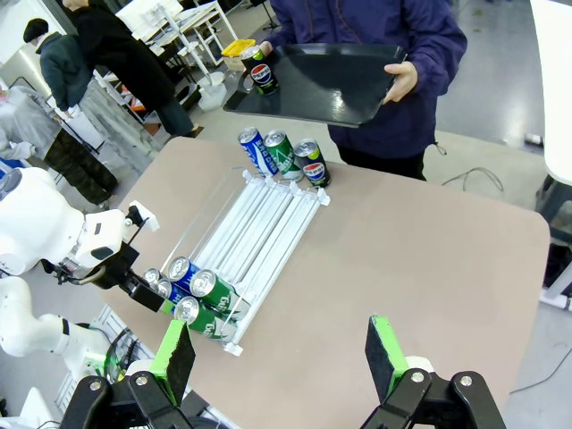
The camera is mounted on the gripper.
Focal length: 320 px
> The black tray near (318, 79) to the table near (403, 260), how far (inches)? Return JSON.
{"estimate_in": 15.2}
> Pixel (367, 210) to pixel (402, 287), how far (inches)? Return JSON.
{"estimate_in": 7.1}
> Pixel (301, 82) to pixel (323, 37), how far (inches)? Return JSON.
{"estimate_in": 5.3}
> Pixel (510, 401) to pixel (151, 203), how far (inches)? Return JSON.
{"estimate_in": 62.9}
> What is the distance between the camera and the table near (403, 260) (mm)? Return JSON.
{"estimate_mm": 564}
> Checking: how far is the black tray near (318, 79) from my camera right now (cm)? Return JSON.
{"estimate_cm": 60.4}
